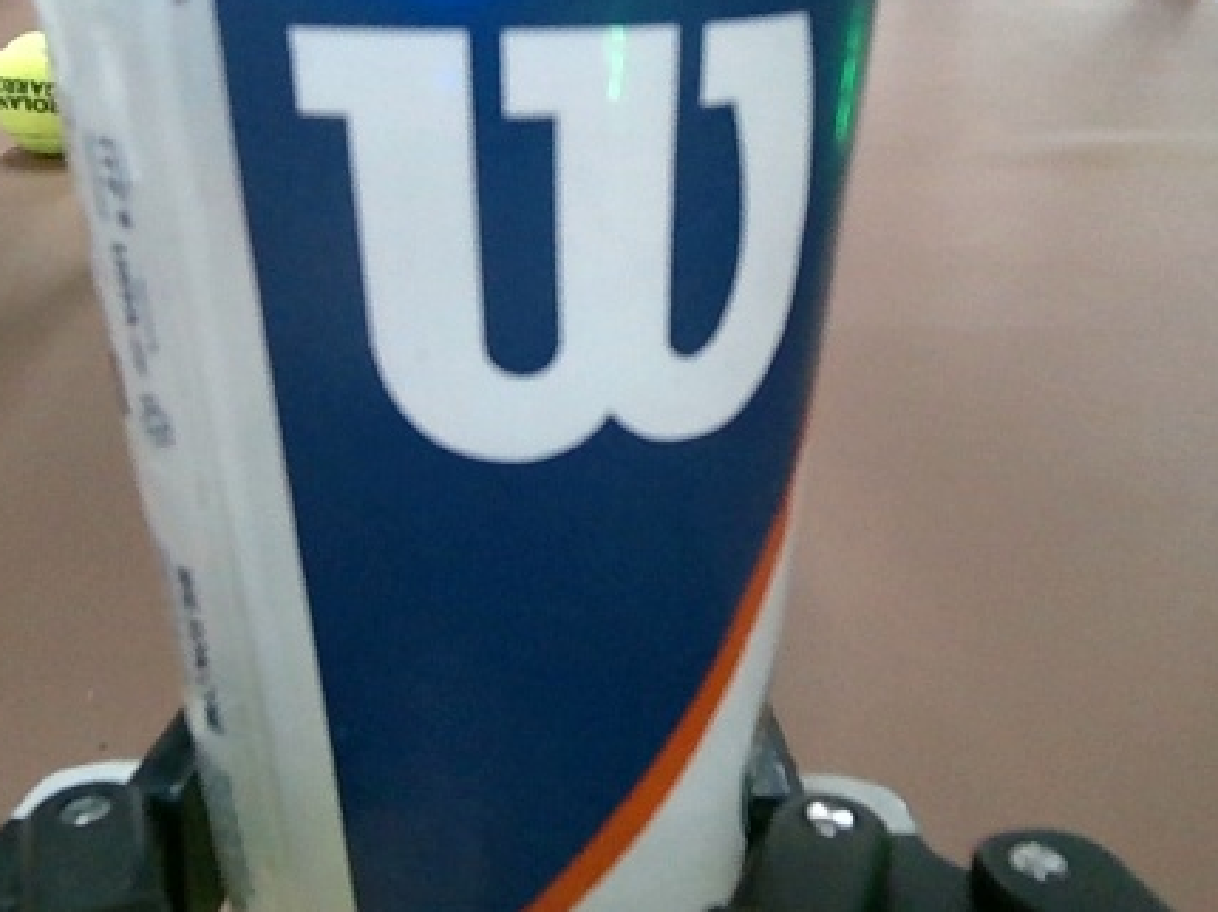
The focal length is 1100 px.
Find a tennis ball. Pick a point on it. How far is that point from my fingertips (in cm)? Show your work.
Where the fingertips would meet: pixel (486, 750), depth ≈ 16.4 cm
Tennis ball: pixel (21, 89), depth ≈ 60.9 cm
Forward = object depth - fingertip depth = 60.9 - 16.4 = 44.5 cm
Right of the fingertips ≈ -28.8 cm
Down from the fingertips ≈ -19.9 cm
Total distance = √(forward² + right² + down²) = √(44.5² + (-28.8)² + (-19.9)²) = 56.6 cm
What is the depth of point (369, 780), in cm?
9.7
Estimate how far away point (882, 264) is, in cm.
49.3
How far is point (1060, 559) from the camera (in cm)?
31.3
